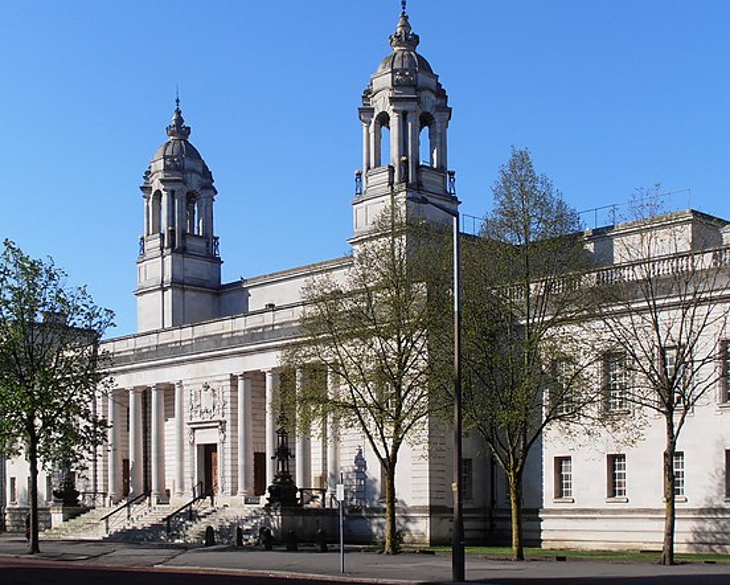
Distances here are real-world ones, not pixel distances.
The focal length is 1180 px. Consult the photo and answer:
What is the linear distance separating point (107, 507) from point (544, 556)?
3756 centimetres

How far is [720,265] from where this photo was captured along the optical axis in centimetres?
4538

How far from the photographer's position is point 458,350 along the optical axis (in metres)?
33.6

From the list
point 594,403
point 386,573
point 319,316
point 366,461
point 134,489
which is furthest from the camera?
point 134,489

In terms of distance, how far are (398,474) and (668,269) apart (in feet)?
60.4

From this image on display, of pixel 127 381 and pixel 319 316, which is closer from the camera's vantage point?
pixel 319 316

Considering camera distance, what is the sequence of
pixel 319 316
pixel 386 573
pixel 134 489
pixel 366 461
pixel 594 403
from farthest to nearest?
pixel 134 489
pixel 366 461
pixel 319 316
pixel 594 403
pixel 386 573

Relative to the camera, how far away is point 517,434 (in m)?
43.9

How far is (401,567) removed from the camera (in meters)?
38.5

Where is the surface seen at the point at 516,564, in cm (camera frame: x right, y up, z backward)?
(507, -910, -3962)

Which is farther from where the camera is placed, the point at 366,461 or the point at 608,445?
the point at 366,461

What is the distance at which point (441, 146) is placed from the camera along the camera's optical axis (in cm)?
7036

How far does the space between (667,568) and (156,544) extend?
29298 millimetres

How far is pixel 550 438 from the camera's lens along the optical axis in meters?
53.6

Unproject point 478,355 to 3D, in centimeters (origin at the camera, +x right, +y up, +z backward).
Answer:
(427, -237, -4457)

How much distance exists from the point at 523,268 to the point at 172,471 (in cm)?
3667

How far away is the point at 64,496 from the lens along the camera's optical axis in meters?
74.5

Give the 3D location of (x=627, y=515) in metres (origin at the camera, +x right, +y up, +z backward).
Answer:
(11.08, -9.41, -50.03)

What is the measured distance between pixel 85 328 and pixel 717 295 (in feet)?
97.7

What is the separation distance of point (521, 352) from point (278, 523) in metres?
18.7

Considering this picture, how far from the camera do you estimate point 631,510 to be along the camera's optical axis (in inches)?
1967

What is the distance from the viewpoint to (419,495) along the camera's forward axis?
56.9 metres

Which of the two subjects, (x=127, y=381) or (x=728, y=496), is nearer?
(x=728, y=496)
